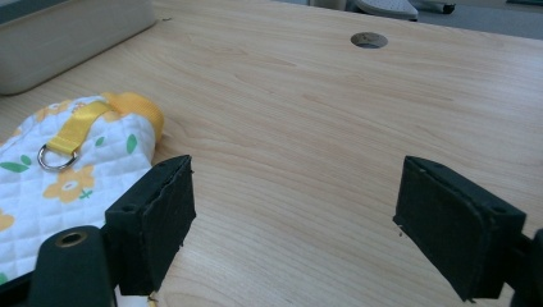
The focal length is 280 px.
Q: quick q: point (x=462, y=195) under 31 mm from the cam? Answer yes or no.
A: No
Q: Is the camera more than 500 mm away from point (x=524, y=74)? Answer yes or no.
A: No
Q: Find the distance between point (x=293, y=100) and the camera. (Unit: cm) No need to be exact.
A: 29 cm, roughly.
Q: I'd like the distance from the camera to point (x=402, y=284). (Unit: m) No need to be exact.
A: Roughly 0.16 m.
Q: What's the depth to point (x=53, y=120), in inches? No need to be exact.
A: Maybe 8 in.
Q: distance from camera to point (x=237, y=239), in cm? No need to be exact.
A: 19 cm.
